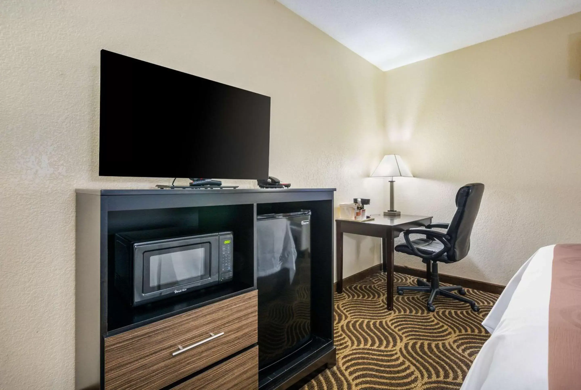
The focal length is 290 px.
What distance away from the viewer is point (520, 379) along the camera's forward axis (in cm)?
63

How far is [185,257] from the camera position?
3.92 ft

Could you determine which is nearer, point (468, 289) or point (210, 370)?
point (210, 370)

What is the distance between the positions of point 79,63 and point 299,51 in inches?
64.0

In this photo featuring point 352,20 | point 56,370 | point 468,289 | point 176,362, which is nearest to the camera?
point 176,362

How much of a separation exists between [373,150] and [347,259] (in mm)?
1285

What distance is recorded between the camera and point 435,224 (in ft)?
9.30

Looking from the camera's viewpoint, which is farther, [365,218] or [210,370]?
[365,218]

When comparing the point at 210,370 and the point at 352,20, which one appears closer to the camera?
the point at 210,370

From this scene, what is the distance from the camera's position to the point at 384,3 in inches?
87.4

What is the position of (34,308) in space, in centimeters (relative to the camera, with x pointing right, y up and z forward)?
(-107, -47, 121)

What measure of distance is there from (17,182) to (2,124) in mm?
229

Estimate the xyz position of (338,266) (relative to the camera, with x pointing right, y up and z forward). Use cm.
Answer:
(46, -68, 280)

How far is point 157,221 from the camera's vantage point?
1.53 metres

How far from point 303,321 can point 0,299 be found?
1361 millimetres

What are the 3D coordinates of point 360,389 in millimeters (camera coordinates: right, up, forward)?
(356, -990, 1487)

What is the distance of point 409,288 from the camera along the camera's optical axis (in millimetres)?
2693

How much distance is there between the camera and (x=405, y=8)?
7.48 feet

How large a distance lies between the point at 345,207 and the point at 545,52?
2.18 metres

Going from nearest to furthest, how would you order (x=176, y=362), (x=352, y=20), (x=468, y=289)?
(x=176, y=362)
(x=352, y=20)
(x=468, y=289)

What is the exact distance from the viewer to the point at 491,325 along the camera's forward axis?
5.14ft

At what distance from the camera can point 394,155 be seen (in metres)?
3.17

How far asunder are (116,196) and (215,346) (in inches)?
27.6
